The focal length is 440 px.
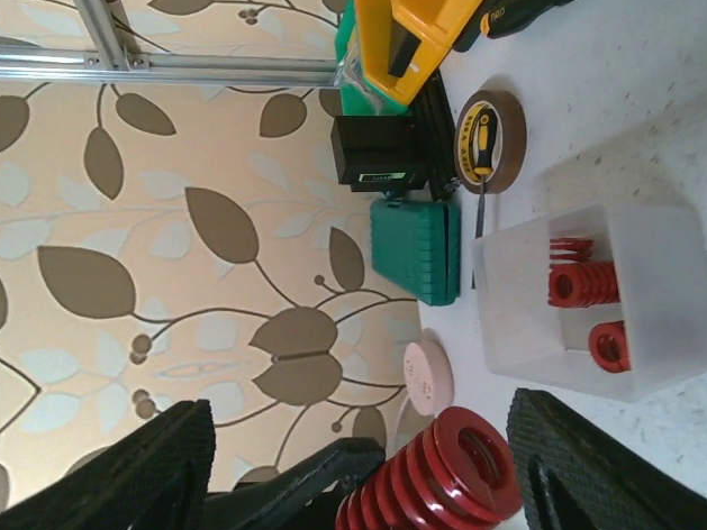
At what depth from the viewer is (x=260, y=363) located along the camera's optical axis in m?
0.666

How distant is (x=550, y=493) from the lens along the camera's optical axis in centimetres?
8.0

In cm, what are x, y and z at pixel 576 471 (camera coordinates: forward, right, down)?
(6.6, 3.4, 3.1)

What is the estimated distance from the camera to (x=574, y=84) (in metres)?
0.329

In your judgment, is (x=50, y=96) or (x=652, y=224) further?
(x=50, y=96)

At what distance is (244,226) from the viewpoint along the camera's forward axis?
693mm

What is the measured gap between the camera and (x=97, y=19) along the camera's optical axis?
561 mm

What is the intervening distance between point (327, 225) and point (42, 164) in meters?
0.437

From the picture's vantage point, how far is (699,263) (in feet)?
0.824

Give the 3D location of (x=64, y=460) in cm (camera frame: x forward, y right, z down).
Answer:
(58.7, -39.6, 26.8)

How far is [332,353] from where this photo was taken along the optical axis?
2.277 feet

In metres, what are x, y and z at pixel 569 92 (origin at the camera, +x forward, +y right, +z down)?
(0.336, 0.167, -0.133)

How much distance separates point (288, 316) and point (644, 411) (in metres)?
0.495

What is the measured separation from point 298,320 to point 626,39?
0.538 m

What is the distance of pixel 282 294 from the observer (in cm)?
69.0

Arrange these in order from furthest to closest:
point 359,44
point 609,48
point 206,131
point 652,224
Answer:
1. point 206,131
2. point 359,44
3. point 609,48
4. point 652,224

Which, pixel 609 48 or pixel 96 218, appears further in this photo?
pixel 96 218

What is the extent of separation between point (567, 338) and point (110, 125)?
2.269 ft

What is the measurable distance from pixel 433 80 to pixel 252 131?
32.8 centimetres

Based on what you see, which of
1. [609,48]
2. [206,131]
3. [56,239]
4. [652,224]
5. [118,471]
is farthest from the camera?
[206,131]

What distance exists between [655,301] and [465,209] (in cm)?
28.0

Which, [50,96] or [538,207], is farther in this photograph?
[50,96]

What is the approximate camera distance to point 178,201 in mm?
674
